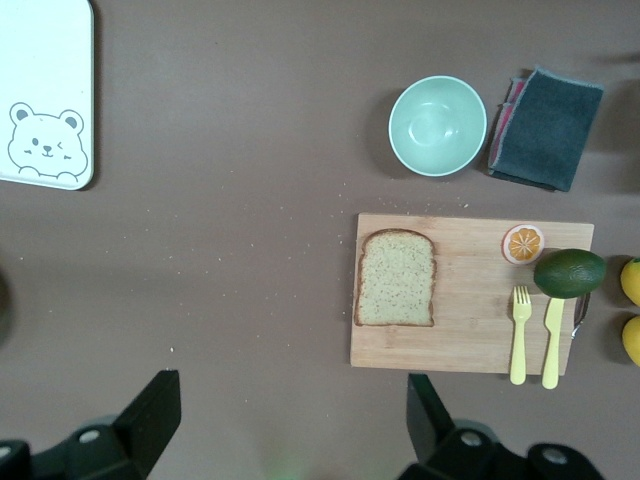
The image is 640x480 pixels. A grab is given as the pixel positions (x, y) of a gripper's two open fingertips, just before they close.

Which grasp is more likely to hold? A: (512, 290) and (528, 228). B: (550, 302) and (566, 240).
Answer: B

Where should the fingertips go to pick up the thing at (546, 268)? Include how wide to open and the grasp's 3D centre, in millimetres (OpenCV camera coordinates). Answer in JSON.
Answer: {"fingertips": [[545, 299], [585, 243]], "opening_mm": 90, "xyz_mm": [325, 41, 515]}

